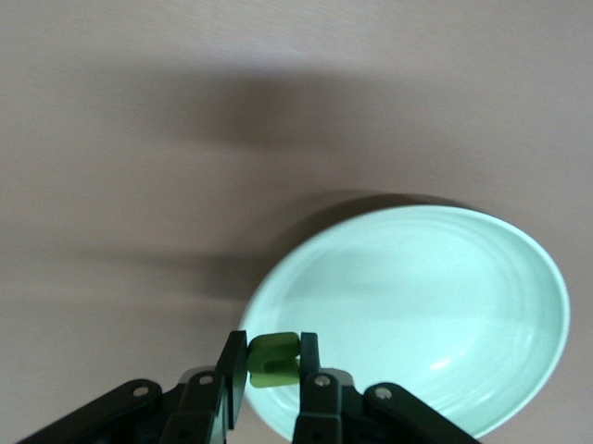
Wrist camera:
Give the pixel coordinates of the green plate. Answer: (435, 305)
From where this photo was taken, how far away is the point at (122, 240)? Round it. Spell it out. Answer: twenty-one centimetres
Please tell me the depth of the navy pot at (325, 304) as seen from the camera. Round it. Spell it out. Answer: navy pot not found
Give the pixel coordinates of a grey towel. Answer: not in view
